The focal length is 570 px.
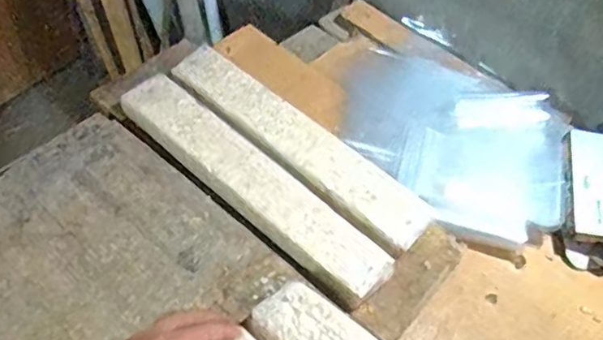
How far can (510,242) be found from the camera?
65.4 centimetres

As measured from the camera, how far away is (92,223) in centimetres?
61.1

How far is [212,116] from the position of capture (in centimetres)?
69.4

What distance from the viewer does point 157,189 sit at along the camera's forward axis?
25.43 inches

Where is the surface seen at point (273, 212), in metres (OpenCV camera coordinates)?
(-0.030, 0.045, 0.609)

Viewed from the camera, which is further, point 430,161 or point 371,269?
point 430,161

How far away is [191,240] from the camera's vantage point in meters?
0.614

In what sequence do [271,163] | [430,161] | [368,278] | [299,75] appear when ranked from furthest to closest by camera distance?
1. [299,75]
2. [430,161]
3. [271,163]
4. [368,278]

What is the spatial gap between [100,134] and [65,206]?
0.342ft

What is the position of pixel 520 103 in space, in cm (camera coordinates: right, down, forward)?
(29.3, -8.9, 76.5)

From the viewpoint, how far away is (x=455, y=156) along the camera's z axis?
0.726 metres

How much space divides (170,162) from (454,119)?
1.234 ft

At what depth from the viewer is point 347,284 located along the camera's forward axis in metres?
0.586

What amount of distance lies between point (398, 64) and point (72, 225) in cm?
51.2

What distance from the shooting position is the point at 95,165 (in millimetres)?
654

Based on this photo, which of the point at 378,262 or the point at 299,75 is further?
the point at 299,75

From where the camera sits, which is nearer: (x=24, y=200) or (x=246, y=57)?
(x=24, y=200)

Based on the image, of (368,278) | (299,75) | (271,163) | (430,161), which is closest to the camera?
(368,278)

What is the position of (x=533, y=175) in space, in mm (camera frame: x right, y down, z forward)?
(283, 7, 697)

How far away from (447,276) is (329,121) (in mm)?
260

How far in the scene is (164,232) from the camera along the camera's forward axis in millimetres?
618

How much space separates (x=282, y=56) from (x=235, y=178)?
285 millimetres

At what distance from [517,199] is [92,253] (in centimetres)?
48.7
